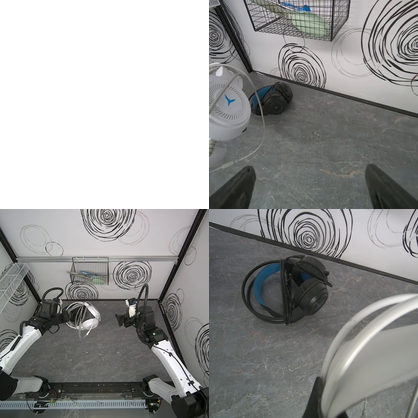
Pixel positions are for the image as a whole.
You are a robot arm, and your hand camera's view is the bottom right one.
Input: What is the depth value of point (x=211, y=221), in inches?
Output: 16.1 in
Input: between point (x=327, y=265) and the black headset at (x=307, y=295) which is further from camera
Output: point (x=327, y=265)
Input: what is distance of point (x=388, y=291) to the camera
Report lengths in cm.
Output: 49.0 cm
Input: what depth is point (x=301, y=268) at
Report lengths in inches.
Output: 12.5 in
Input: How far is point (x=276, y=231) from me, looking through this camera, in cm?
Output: 42.8 cm
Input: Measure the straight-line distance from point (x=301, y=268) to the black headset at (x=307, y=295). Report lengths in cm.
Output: 8.5 cm
